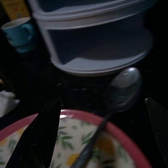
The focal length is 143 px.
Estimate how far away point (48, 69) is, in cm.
33.2
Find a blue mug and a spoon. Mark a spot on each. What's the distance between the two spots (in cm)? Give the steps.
Blue mug: pixel (20, 33), depth ≈ 37.6 cm
Spoon: pixel (122, 87), depth ≈ 22.2 cm
Offset across the image ≈ 27.2 cm
Depth offset = 37.6 - 22.2 = 15.4 cm
Straight-line distance = sqrt(offset across the image^2 + depth offset^2) = sqrt(27.2^2 + 15.4^2) = 31.3 cm
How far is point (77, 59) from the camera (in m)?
0.291
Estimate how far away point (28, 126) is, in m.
0.075
